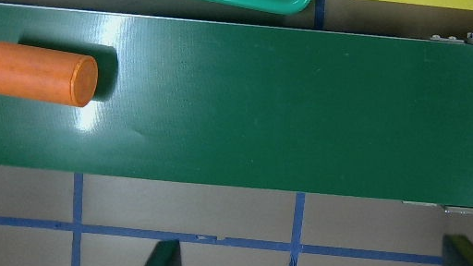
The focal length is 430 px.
[INFO] left/right shift for the labelled orange cylinder: Left 0.23 metres
